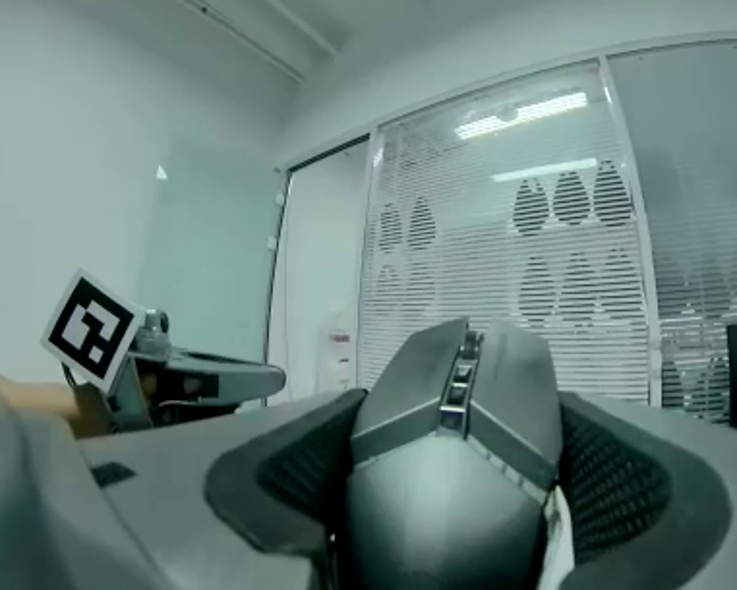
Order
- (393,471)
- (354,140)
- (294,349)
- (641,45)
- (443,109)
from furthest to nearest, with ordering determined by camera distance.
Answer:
(294,349), (354,140), (443,109), (641,45), (393,471)

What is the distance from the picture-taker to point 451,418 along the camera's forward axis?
87mm

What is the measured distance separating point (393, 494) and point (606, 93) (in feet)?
4.423

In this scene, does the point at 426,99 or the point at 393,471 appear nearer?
the point at 393,471

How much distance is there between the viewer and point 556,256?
2.897 feet

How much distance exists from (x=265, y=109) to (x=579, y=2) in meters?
2.173

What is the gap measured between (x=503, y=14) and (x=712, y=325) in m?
1.739

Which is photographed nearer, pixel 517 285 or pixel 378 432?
pixel 378 432

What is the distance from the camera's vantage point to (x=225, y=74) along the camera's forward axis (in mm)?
1748

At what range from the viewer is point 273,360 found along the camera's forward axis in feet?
6.458

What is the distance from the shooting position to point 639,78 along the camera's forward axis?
0.590m

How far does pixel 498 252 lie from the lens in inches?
40.83

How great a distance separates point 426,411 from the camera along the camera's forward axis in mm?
89

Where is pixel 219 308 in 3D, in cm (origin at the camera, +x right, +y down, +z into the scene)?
(-89.9, 9.8, 180.8)

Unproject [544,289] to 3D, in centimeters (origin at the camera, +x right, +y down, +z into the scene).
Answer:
(61.4, -0.3, 90.9)

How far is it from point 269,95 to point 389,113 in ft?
3.919

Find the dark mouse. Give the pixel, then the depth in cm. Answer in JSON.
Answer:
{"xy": [445, 496], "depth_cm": 7.6}

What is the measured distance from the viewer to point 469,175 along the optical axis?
3.708 feet
